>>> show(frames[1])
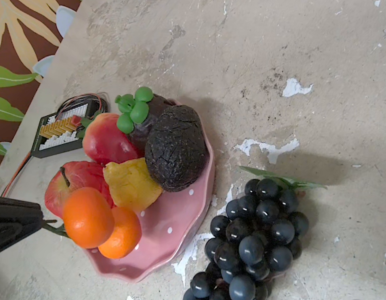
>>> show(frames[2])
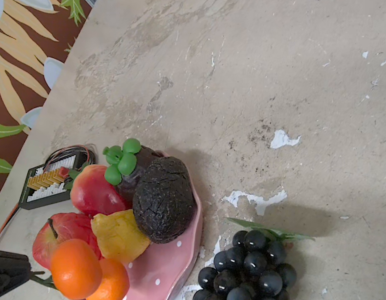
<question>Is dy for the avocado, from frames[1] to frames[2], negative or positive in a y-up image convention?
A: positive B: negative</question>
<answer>B</answer>
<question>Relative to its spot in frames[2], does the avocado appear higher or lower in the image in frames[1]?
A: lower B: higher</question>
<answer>B</answer>
